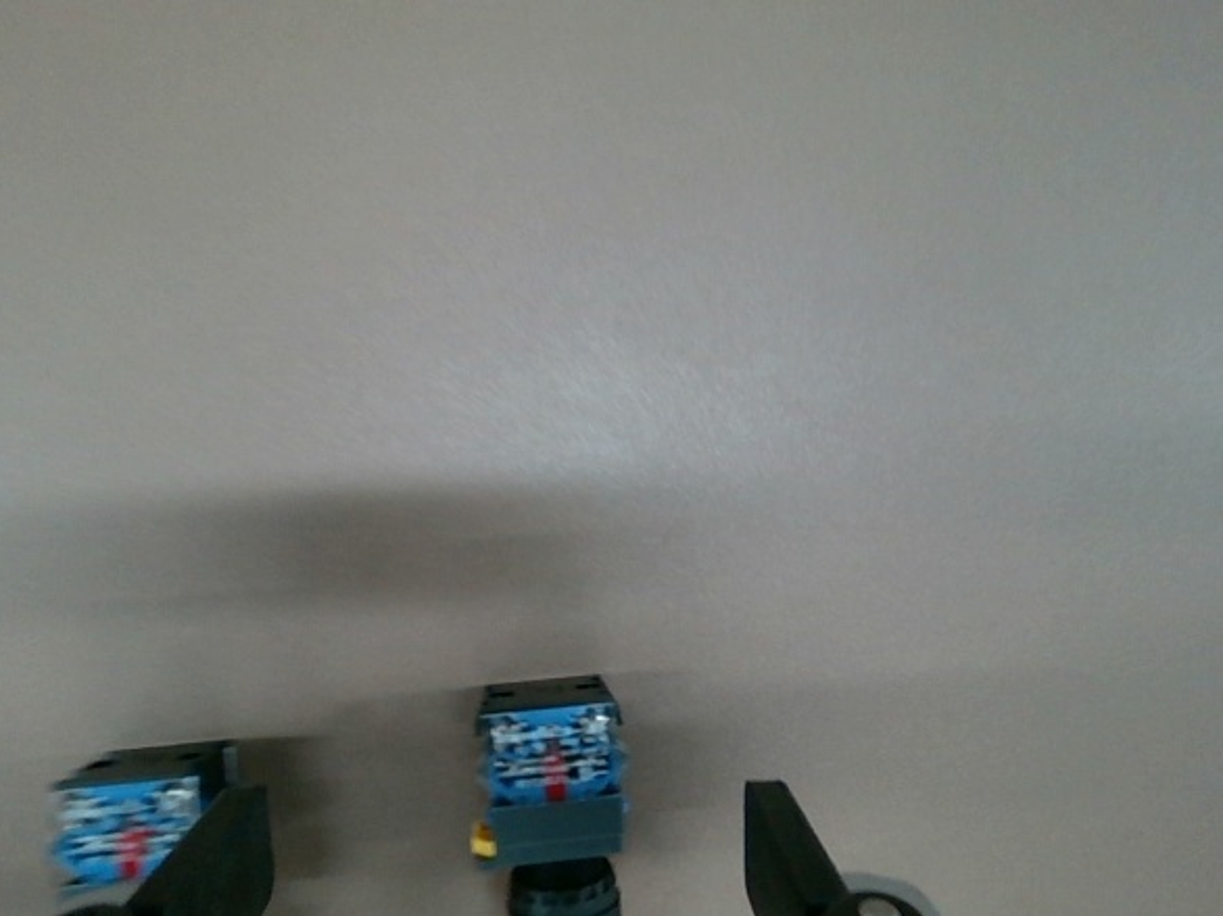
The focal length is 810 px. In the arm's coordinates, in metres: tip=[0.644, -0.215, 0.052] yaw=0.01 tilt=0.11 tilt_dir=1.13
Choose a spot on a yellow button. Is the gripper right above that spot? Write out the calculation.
Yellow button: pixel (558, 804)
Spot straight below the gripper: (508, 751)
Error right in the image ≈ 0.012 m
Error up in the image ≈ -0.013 m
Image right, in the arm's axes = (cos(yaw), sin(yaw)) = (cos(0.01), sin(0.01)) = (1.000, 0.010)
Image up, in the arm's axes = (-sin(yaw), cos(yaw)) = (-0.010, 1.000)
Move = error right × image right + error up × image up = 0.012 × (1.000, 0.010) + (-0.013) × (-0.010, 1.000) = (0.012, -0.013) m
Goal = tip + move = (0.644, -0.215) + (0.012, -0.013) = (0.656, -0.228) m
Distance to move = √(0.012² + (-0.013)²) = 0.018 m
Lined up (within 0.02 m)? 0.018 < 0.02, so yes
